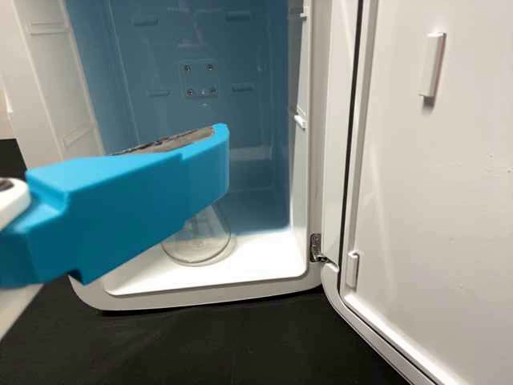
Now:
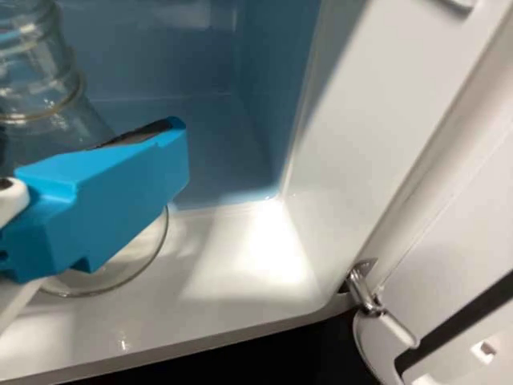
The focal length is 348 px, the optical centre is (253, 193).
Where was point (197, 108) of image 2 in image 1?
[251, 194]
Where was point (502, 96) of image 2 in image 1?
[323, 149]
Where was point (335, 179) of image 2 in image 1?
[300, 200]
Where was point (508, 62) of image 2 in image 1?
[319, 138]
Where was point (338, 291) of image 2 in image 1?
[310, 259]
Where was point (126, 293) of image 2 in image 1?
[207, 265]
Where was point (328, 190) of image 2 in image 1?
[300, 207]
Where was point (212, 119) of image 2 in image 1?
[259, 198]
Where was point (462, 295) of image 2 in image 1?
[338, 228]
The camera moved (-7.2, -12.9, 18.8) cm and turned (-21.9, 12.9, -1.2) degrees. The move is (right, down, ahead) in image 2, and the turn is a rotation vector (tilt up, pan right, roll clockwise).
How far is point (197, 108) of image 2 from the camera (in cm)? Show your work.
In image 1: (251, 194)
Lens distortion: small
Corrected for the turn = (251, 194) rotated by (21.9, -12.9, 1.2) degrees = (168, 51)
Disparity in y = 51 - 108 = -57 px
Pixels from centre = 51 - 193 = -142 px
Depth = (focal length * move down - pixels from centre * move ahead) / disparity = (348 * (-12.9) - (-142) * 18.8) / (-57) = (-4489.2 - (-2669.6)) / (-57) = -1819.6 / (-57) = 31.9 cm
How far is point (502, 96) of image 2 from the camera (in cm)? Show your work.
In image 1: (323, 149)
Lens distortion: small
Corrected for the turn = (323, 149) rotated by (21.9, -12.9, 1.2) degrees = (249, 2)
Disparity in x = 249 - 502 = -253 px
Pixels from centre = 249 - 253 = -4 px
Depth = (focal length * move right - pixels from centre * move ahead) / disparity = (348 * (-7.2) - (-4) * 18.8) / (-253) = (-2505.6 - (-75.2)) / (-253) = -2430.4 / (-253) = 9.6 cm
